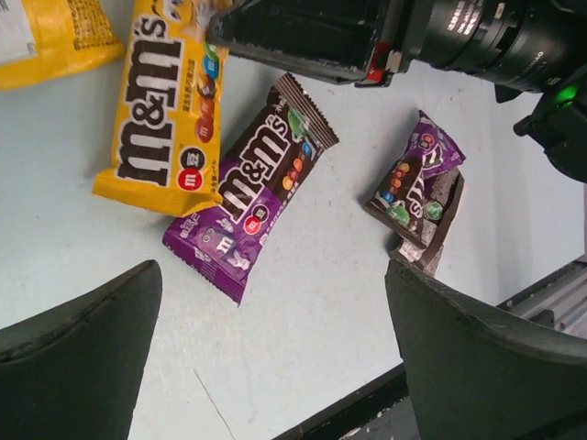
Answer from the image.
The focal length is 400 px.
Give an estimate of the distance between the surface at (313, 121) and the surface at (67, 88). Answer in cm. Return JSON.
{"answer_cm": 15.0}
farther from camera: the surface at (313, 121) or the surface at (577, 191)? Return JSON.
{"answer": "surface at (577, 191)"}
For the surface at (67, 88) and the surface at (216, 411), whose distance to the camera is larger? Return JSON.
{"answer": "surface at (216, 411)"}
ok so the surface at (247, 202) and the surface at (91, 299), which one is further away from the camera in this shot
Return JSON.
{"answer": "surface at (247, 202)"}
